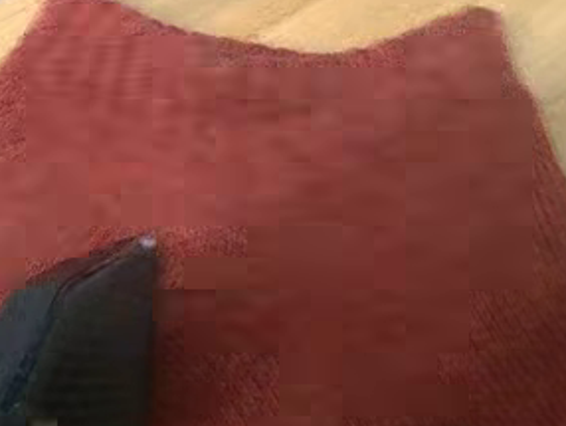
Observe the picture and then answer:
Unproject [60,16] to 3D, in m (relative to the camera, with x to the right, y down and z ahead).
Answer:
(-0.037, -0.033, 0.134)

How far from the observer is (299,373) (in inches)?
3.84

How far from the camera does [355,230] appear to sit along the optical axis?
106 millimetres

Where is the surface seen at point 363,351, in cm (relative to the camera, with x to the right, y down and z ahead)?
(1.0, 1.7, 9.7)

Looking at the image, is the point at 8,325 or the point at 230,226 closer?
the point at 8,325

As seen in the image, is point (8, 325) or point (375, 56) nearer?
point (8, 325)

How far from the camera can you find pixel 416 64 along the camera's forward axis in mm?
120

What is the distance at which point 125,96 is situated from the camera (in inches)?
4.90

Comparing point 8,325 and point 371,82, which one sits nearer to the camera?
point 8,325

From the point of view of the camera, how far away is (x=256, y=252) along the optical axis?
0.107 m

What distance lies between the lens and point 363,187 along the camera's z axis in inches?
4.31

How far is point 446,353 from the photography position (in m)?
0.095

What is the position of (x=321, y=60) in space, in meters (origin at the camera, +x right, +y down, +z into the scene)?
(0.006, -0.024, 0.125)

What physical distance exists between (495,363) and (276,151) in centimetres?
4.4

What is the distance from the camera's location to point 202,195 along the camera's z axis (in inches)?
4.48

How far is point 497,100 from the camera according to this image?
11.5 cm

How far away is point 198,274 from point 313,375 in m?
0.021

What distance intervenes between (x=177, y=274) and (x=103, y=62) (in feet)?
0.136

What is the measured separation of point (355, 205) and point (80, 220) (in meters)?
0.040

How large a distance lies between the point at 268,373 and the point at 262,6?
0.066m

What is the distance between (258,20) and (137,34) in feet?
0.066
